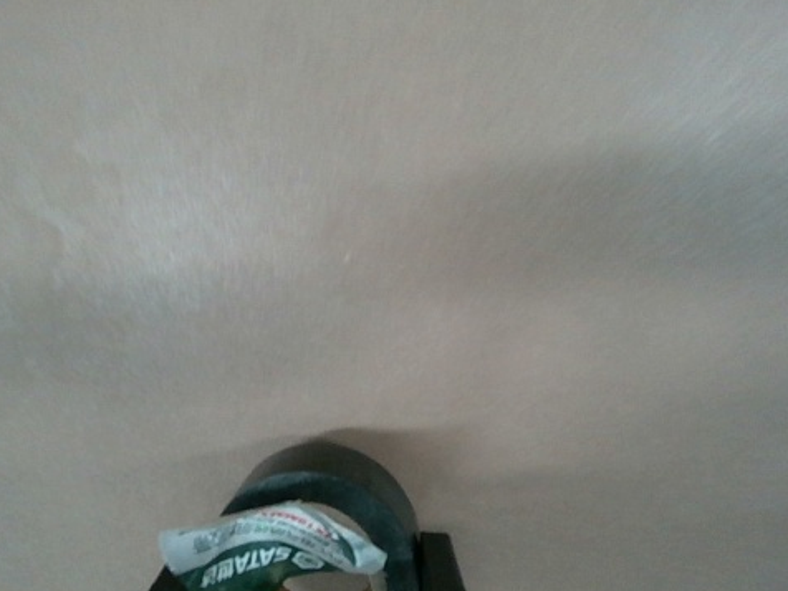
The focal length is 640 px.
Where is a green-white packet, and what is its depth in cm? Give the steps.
Position in the image: (260, 558)
Edges: (177, 578), (358, 531)
Apparent size = √((358 - 177)² + (578 - 531)²) = 187 px
Physical size ≈ 3.8 cm
Distance = focal length · physical size / apparent size = 640 · 3.8 / 187 = 13.0 cm
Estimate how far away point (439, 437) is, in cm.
16.4
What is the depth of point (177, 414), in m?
0.17
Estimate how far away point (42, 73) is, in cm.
15.9
